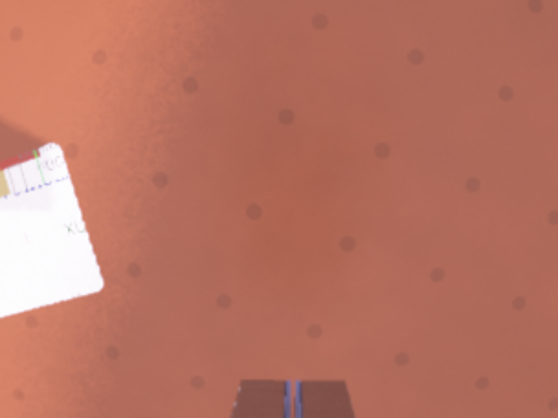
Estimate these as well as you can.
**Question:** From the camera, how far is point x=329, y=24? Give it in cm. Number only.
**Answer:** 19.0

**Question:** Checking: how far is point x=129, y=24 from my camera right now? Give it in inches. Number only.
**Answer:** 7.5

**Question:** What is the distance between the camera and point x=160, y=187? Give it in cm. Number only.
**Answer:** 20.0

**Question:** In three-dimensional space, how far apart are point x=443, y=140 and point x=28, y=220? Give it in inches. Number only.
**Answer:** 5.7

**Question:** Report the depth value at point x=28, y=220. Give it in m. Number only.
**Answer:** 0.203

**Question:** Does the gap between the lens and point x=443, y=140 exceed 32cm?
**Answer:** nope

